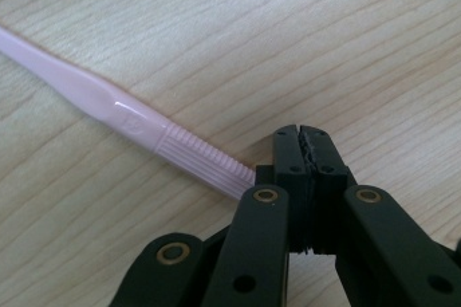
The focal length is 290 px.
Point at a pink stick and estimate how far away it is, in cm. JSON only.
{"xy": [138, 126], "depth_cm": 9.7}
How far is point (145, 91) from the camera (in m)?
0.096
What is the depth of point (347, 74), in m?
0.109
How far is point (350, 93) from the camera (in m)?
0.110
